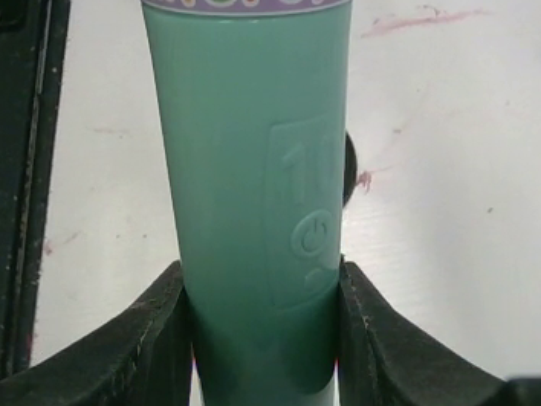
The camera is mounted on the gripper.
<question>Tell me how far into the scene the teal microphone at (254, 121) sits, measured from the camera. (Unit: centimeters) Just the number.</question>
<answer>9.5</answer>
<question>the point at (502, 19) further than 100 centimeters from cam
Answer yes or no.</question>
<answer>No.</answer>
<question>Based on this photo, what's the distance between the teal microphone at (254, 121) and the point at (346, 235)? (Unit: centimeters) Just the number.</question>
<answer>32.6</answer>
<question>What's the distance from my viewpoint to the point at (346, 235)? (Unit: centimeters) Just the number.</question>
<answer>41.5</answer>
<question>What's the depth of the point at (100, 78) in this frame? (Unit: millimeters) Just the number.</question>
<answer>502</answer>
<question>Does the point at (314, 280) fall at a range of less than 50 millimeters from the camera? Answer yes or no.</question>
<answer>No.</answer>
